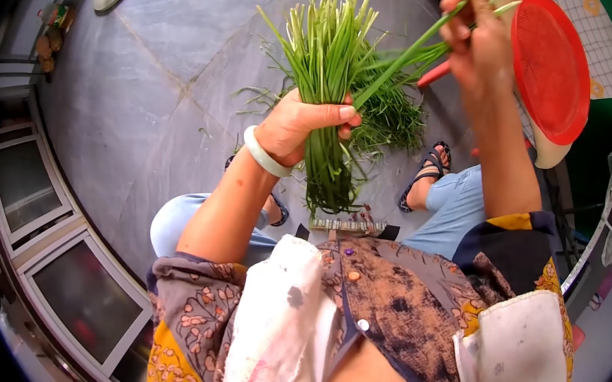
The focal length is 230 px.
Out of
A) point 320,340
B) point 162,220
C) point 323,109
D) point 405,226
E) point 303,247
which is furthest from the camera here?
point 405,226

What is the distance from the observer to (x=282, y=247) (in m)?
0.205

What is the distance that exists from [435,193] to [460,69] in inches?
14.18

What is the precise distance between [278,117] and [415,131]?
22.86 inches

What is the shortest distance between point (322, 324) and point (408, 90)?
2.250 ft

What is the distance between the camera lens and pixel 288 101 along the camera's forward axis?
24.7cm

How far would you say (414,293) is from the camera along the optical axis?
18.9 cm

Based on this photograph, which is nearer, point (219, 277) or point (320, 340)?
point (320, 340)

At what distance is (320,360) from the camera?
0.144 metres

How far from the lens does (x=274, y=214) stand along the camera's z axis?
0.712 metres

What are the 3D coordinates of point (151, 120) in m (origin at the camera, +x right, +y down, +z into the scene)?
(-0.582, -0.252, 0.689)

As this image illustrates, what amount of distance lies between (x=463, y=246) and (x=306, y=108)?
0.882ft

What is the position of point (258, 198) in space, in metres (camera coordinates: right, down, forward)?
(-0.057, 0.010, 0.278)

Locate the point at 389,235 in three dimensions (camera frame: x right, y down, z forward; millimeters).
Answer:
(161, 87, 424)

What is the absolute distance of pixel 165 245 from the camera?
0.922 ft

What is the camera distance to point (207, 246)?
247 millimetres

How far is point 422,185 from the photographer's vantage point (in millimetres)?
629

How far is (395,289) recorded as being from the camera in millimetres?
201

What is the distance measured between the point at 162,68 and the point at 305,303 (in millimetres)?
871

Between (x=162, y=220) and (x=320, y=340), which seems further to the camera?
(x=162, y=220)

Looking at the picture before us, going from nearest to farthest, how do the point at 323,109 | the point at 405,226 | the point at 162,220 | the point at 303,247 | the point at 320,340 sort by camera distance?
1. the point at 320,340
2. the point at 303,247
3. the point at 323,109
4. the point at 162,220
5. the point at 405,226

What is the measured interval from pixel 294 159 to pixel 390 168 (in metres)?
0.515
